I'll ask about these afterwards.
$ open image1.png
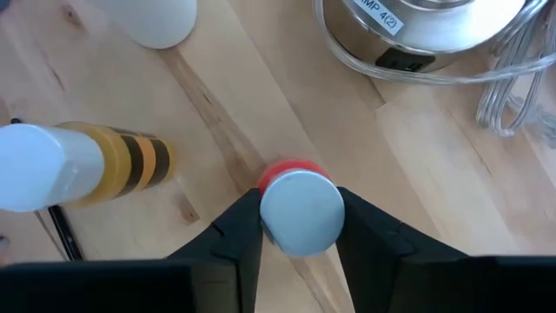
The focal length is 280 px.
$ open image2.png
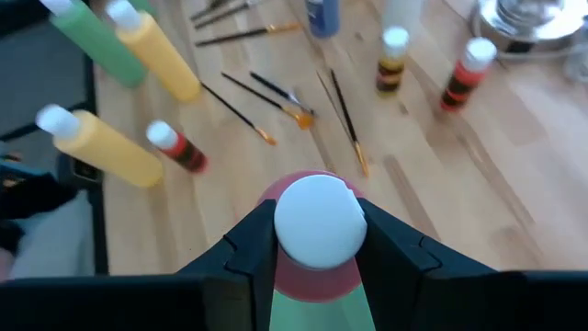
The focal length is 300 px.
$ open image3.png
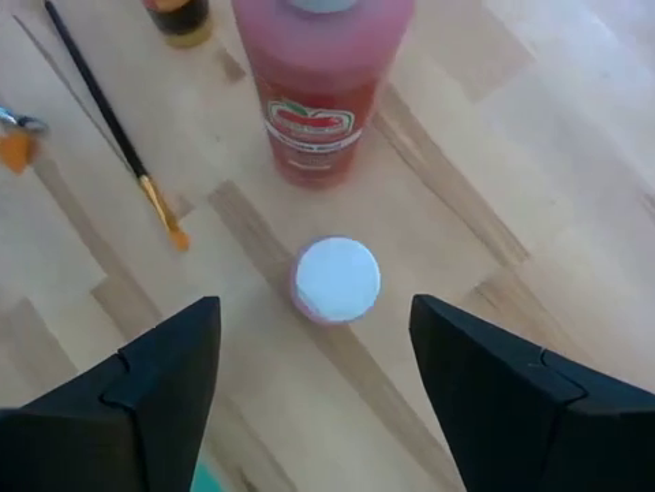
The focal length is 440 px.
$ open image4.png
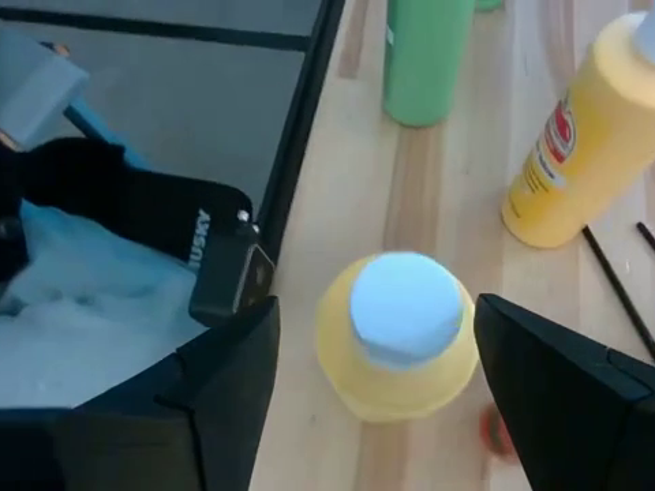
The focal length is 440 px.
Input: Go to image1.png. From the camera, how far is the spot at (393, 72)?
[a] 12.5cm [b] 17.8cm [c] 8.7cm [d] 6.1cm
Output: [b]
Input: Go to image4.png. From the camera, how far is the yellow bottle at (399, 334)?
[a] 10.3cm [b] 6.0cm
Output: [a]
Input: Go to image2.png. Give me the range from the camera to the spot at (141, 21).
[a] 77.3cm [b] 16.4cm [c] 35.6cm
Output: [c]
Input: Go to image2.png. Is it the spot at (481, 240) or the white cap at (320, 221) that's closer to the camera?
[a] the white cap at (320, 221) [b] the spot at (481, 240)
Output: [a]
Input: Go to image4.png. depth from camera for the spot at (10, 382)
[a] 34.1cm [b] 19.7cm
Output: [a]
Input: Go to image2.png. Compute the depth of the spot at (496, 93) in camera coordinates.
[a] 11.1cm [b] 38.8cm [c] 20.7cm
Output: [b]
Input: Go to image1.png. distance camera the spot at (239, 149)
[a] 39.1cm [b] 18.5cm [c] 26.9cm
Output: [b]
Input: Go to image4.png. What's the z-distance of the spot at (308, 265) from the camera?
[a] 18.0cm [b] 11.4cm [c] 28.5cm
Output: [c]
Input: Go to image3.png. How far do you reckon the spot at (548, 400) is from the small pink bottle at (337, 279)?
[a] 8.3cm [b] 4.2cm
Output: [a]
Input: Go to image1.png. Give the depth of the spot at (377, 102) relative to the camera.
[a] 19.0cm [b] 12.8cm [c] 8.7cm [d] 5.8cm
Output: [a]
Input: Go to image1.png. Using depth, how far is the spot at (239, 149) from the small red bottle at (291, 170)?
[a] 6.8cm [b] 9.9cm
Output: [b]
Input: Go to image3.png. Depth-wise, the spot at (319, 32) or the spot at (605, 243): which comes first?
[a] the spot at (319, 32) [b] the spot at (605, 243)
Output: [a]
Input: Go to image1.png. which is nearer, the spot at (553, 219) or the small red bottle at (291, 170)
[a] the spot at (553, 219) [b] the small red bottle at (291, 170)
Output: [b]
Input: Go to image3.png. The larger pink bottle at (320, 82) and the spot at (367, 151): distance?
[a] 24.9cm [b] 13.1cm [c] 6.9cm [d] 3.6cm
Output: [b]
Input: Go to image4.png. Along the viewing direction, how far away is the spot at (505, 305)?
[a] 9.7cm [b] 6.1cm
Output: [a]
